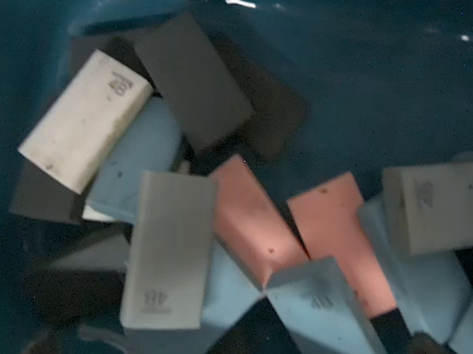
Input: Which of the two gets the smaller horizontal pixel coordinate, the dark eraser located at x=211, y=107 or the blue eraser located at x=307, y=291?
Output: the dark eraser
Input: Suppose a straight sweep across the picture passes the blue eraser located at x=307, y=291 and then the dark eraser located at x=211, y=107. Does it end on the left or right side?
Output: left
